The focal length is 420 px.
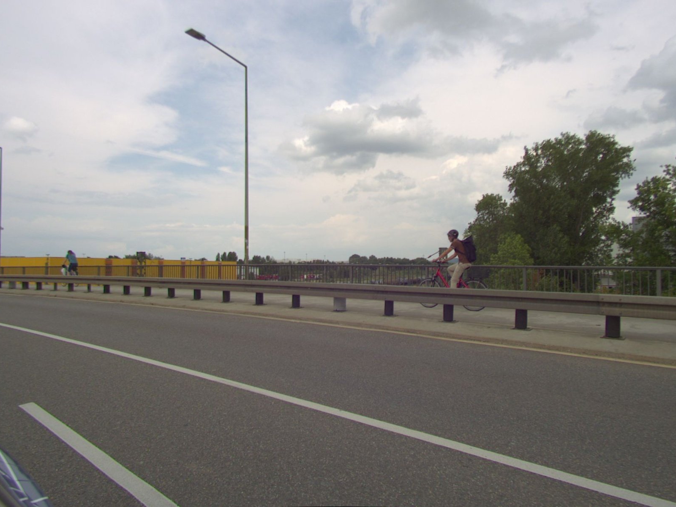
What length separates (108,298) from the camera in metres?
14.6

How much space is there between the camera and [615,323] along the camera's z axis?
7.44 meters

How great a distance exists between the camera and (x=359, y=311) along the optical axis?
31.1 feet

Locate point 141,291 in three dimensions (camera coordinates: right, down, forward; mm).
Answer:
(-7876, 1485, 16962)

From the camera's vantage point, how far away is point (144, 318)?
10032 millimetres

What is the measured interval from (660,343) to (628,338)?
1.64 feet

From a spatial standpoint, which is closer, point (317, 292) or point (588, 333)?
point (588, 333)

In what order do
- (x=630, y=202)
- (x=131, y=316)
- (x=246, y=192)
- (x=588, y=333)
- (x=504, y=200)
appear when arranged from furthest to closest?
1. (x=504, y=200)
2. (x=630, y=202)
3. (x=246, y=192)
4. (x=131, y=316)
5. (x=588, y=333)

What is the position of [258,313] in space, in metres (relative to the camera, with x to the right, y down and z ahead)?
(-1.90, 1.39, 10.05)

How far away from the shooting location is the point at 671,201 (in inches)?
1129

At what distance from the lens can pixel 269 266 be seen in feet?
48.0

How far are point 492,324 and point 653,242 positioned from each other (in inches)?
1223

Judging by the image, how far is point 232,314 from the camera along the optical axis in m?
10.3

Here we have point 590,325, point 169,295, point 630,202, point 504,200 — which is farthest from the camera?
point 504,200

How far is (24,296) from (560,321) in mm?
19367

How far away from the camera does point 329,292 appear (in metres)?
9.38

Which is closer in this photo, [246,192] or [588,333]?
[588,333]

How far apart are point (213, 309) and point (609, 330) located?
872 centimetres

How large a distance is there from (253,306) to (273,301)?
115 centimetres

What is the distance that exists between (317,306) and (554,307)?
5578 mm

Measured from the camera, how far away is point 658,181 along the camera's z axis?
1262 inches

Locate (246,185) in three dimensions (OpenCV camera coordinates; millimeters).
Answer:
(-3451, -2503, 16000)

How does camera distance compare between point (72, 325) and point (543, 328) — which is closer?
point (543, 328)
